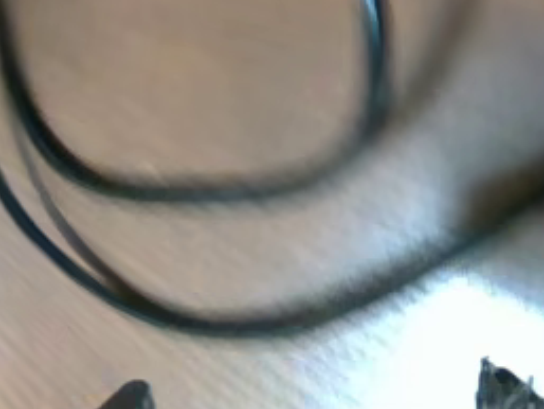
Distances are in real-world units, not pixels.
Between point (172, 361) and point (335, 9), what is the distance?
0.10 meters

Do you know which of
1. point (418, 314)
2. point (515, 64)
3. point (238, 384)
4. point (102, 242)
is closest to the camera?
point (515, 64)

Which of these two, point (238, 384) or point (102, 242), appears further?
point (102, 242)

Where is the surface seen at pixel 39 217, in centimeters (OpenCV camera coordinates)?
(-6.9, 0.4, 20.9)

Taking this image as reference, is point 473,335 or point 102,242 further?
point 102,242

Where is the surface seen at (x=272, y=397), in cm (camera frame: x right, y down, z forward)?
(0.0, 4.4, 15.6)

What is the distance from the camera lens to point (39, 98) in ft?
0.65

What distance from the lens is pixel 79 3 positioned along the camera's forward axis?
0.18 meters

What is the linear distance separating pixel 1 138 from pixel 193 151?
87 millimetres

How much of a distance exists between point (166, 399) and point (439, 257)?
0.309ft

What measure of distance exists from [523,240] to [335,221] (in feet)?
0.12

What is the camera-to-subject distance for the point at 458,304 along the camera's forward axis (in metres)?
0.12

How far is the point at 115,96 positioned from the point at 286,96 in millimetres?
56

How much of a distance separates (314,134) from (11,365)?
158 millimetres

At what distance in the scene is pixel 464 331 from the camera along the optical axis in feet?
0.40

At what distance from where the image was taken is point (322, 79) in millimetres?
131

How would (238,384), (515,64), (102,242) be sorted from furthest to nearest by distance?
(102,242) → (238,384) → (515,64)

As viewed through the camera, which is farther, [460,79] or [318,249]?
[318,249]

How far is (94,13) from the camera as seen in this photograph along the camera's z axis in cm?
17.4

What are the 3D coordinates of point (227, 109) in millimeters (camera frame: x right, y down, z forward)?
(-9, -21, 149)

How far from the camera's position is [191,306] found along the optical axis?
16.9 centimetres

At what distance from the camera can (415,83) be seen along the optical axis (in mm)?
118

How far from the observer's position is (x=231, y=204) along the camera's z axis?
0.15 meters
